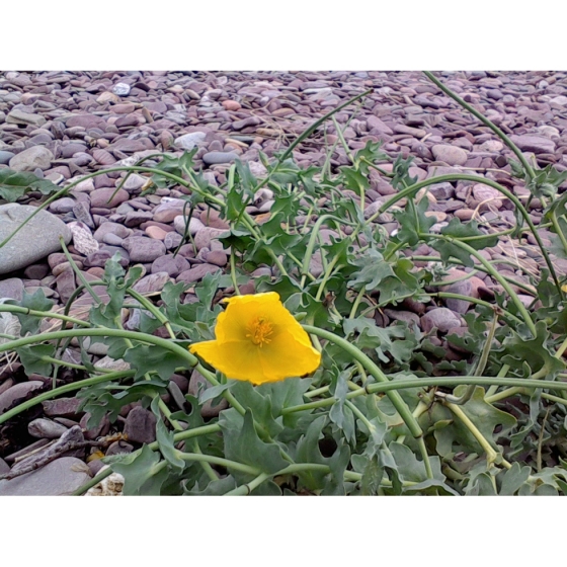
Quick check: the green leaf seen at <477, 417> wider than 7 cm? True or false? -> false
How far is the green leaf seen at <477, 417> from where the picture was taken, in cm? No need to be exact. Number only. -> 60
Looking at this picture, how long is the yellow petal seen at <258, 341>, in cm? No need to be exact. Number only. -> 7
